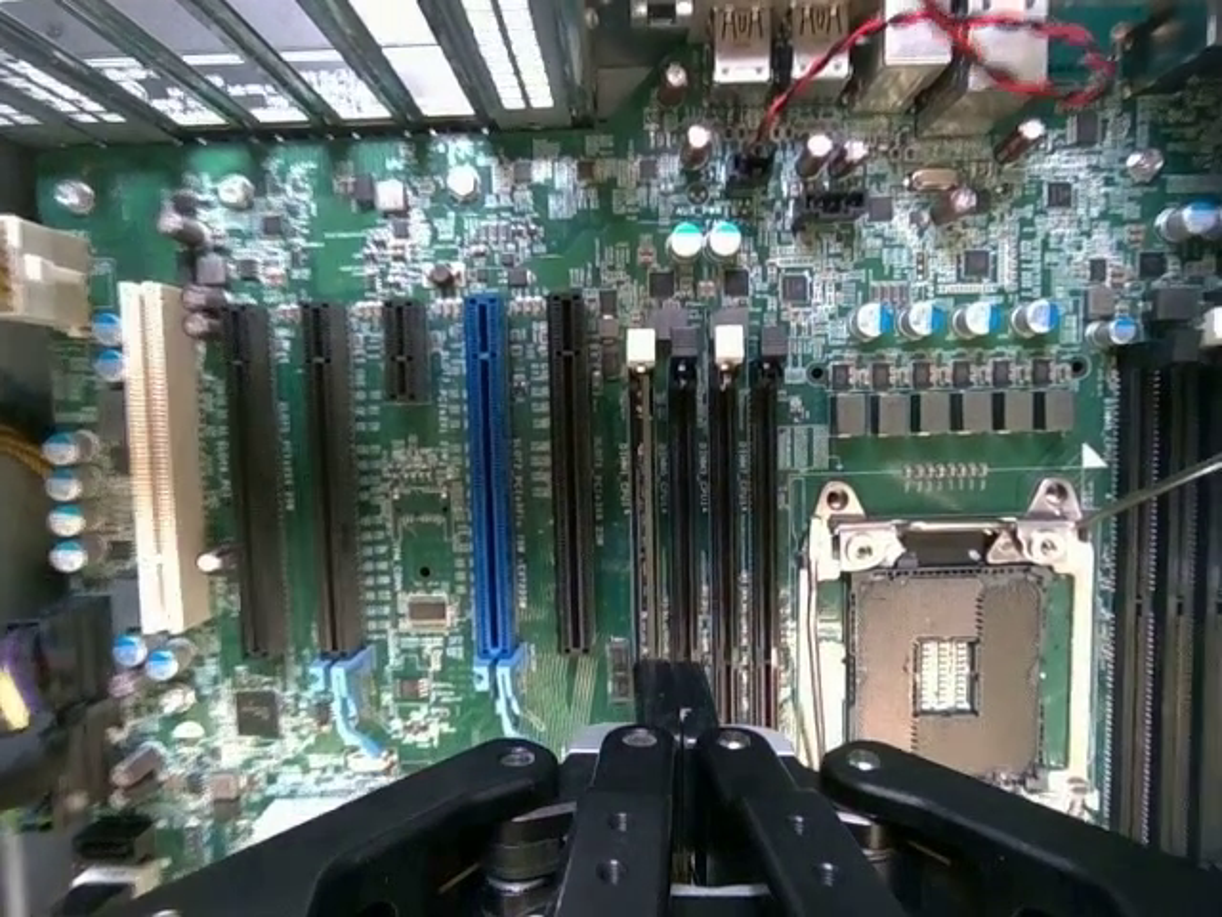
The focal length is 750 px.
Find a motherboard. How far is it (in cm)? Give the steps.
Location: (451, 428)
Endpoints: (48, 484), (1113, 423)
Apparent span = √((1113 − 48)² + (484 − 423)²) = 1067 px
Real span ≈ 27.1 cm
Distance = focal length × real span / apparent span = 750 × 27.1 / 1067 = 19.0 cm
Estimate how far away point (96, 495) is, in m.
0.195
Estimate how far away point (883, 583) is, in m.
0.193
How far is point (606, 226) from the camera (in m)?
0.190
